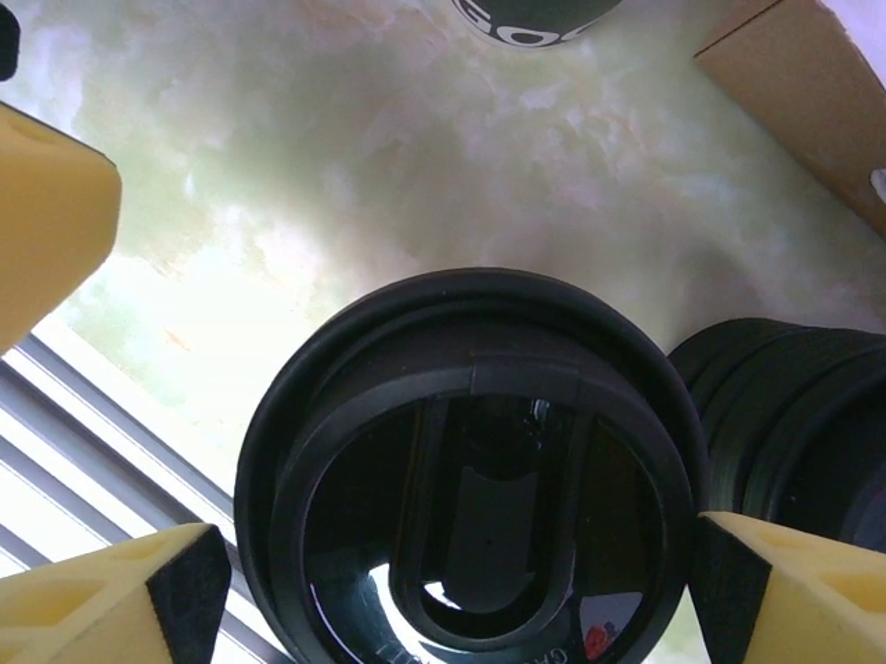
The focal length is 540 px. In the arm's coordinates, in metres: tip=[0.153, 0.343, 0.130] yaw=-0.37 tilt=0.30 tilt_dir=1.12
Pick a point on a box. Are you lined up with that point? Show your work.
Box: pixel (800, 62)
Where the gripper would land: (456, 543)
Offset right in the picture ~ 0.106 m
Offset up in the picture ~ 0.105 m
Picture right, in the arm's axes = (cos(yaw), sin(yaw)) = (cos(-0.37), sin(-0.37)) = (0.932, -0.362)
Picture up, in the arm's axes = (-sin(yaw), cos(yaw)) = (0.362, 0.932)
Move = offset right * picture right + offset up * picture up = 0.106 * (0.932, -0.362) + 0.105 * (0.362, 0.932) = (0.137, 0.059) m
Goal = tip + move = (0.153, 0.343) + (0.137, 0.059) = (0.290, 0.402) m
Length of the move = sqrt(0.137**2 + 0.059**2) = 0.149 m
Lined up (within 0.02 m)? 0.149 >= 0.02, so no
